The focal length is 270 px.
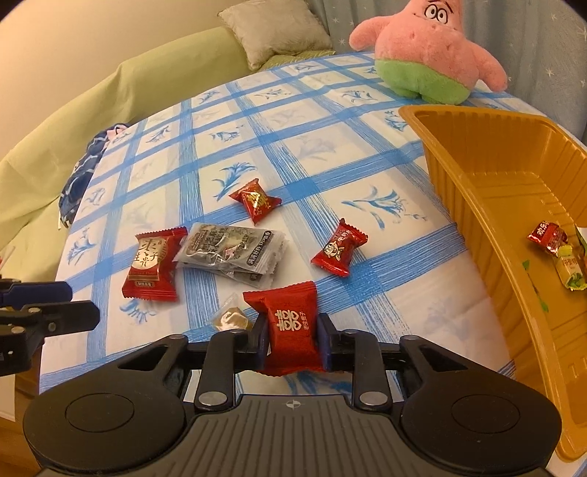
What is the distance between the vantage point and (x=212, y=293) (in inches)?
8.07

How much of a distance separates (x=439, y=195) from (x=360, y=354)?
0.198 m

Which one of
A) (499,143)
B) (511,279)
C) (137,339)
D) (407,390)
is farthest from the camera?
(499,143)

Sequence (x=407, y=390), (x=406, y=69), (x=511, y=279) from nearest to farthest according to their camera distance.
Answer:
1. (x=407, y=390)
2. (x=511, y=279)
3. (x=406, y=69)

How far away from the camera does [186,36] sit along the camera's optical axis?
1.005 m

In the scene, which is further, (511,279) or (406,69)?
(406,69)

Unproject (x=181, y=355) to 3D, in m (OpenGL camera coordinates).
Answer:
(-0.035, -0.032, -0.078)

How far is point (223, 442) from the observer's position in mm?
43

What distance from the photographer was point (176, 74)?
103.5 cm

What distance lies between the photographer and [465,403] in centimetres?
4.9

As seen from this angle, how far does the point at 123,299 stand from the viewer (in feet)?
0.709

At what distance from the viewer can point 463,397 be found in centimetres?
5.1

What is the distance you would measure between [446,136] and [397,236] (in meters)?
0.114

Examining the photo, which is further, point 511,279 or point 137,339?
point 137,339

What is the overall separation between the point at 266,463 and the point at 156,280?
0.623ft

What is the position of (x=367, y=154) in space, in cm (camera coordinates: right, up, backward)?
(8.3, 11.0, -28.2)

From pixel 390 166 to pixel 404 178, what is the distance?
23mm

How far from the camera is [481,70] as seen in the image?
26.1 cm

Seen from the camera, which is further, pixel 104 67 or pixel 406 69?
pixel 104 67

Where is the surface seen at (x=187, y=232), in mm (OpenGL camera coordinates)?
(-95, 20, -237)

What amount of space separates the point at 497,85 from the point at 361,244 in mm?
365

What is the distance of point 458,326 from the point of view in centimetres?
15.5

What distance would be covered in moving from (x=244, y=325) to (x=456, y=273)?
0.156m
